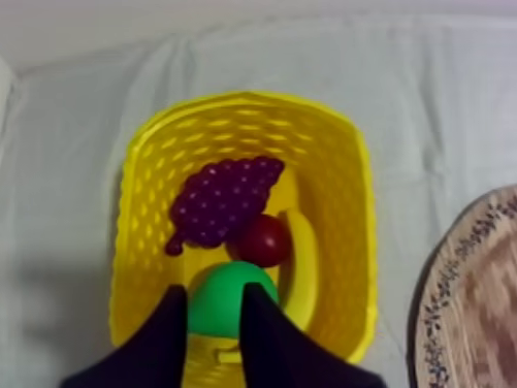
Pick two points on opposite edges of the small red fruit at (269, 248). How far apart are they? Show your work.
Real size ≈ 4.4 cm
Edge pixels: (247, 226), (282, 261)
Apparent size = √((282 − 247)² + (261 − 226)²) = 49 px
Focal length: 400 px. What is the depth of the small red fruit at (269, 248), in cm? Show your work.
Depth = focal length × real size ÷ apparent size = 400 × 4.4 ÷ 49 = 35.9 cm
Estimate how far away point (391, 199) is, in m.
0.374
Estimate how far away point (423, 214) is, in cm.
36.2
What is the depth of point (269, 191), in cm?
38.0
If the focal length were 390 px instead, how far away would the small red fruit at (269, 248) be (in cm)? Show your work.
Depth = focal length × real size ÷ apparent size = 390 × 4.4 ÷ 49 = 35.0 cm
